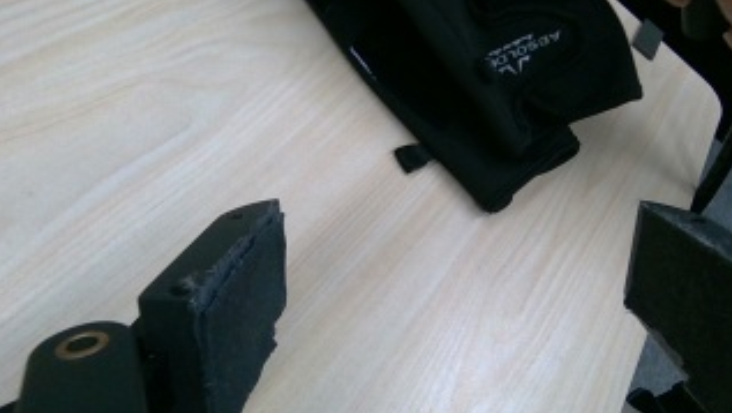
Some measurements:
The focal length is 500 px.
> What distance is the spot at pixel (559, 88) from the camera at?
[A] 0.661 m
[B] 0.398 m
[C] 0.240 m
C
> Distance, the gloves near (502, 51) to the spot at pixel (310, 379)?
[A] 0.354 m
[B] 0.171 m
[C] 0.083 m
B
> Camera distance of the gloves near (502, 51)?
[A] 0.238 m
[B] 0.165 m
A
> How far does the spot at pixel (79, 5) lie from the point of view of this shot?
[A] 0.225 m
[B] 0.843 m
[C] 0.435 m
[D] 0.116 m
A
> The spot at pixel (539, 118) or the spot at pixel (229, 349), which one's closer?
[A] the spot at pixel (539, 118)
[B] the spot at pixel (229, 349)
B
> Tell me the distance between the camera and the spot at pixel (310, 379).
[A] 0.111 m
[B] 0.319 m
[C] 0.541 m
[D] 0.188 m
D
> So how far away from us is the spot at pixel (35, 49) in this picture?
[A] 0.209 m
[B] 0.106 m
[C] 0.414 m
A
